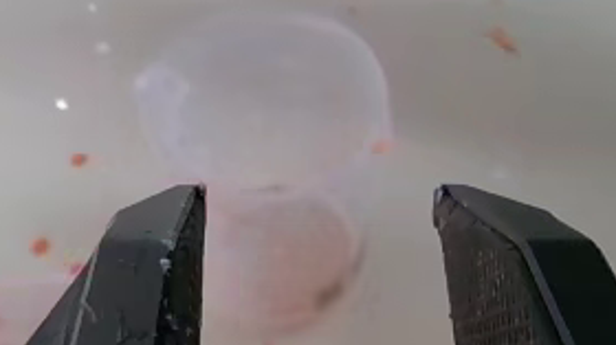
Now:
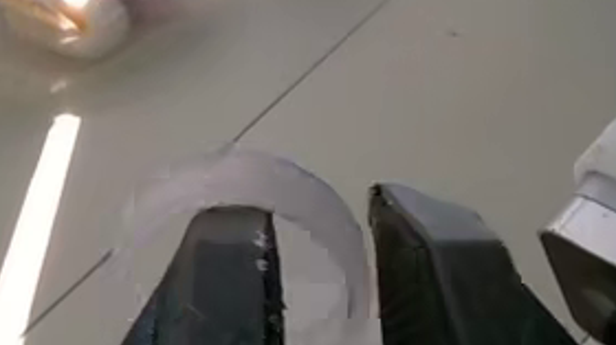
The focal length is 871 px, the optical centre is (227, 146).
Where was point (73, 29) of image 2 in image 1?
out of view
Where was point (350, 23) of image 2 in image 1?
out of view
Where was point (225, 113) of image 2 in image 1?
out of view
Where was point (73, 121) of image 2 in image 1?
out of view
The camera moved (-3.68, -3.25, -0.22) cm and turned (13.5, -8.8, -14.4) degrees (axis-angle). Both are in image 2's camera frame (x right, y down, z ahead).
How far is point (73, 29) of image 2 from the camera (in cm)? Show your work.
In image 1: out of view, so can't triangulate
Depth ≈ 53.3 cm
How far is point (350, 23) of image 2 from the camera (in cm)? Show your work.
In image 1: out of view, so can't triangulate
Depth ≈ 60.7 cm
